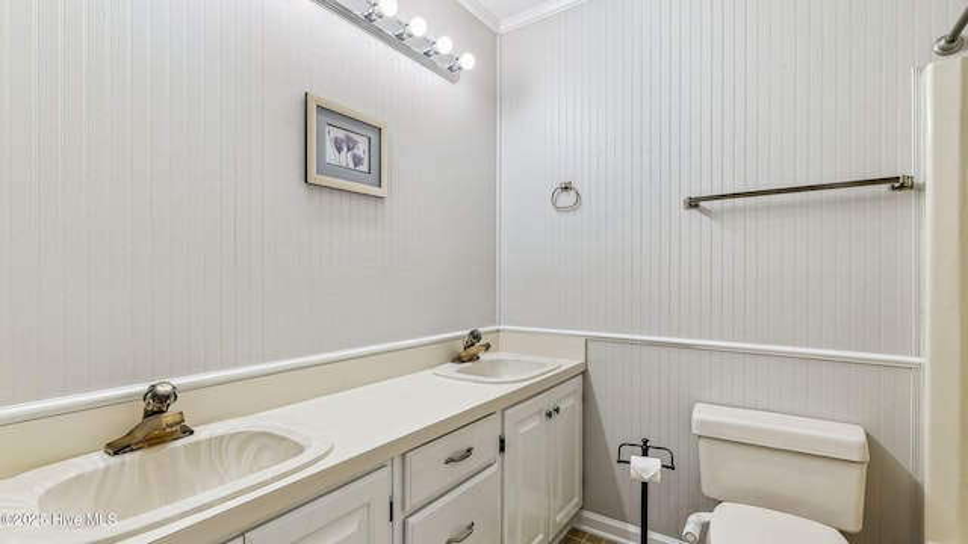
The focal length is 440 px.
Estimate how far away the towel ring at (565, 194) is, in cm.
221.3
